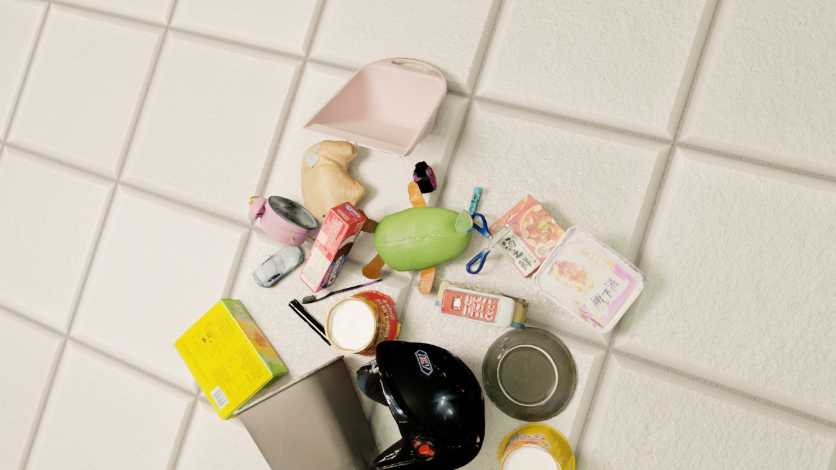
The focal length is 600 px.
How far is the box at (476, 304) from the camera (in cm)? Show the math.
Endpoints: (437, 294), (526, 315)
True size ≈ 17.4 cm
Size in the image = sqrt((526 - 437)^2 + (315 - 294)^2) = 91 px
Depth = focal length * true size / size in the image = 600 * 17.4 / 91 = 114.7 cm
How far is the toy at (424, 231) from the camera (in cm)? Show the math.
Endpoints: (417, 183), (365, 276)
True size ≈ 21.1 cm
Size in the image = sqrt((417 - 365)^2 + (276 - 183)^2) = 107 px
Depth = focal length * true size / size in the image = 600 * 21.1 / 107 = 118.3 cm
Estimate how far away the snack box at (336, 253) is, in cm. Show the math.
Endpoints: (352, 206), (309, 288)
True size ≈ 18.8 cm
Size in the image = sqrt((352 - 309)^2 + (288 - 206)^2) = 93 px
Depth = focal length * true size / size in the image = 600 * 18.8 / 93 = 121.3 cm
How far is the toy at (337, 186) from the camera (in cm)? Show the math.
Endpoints: (323, 140), (323, 221)
True size ≈ 17.0 cm
Size in the image = 221 - 140 = 81 px
Depth = focal length * true size / size in the image = 600 * 17.0 / 81 = 125.9 cm
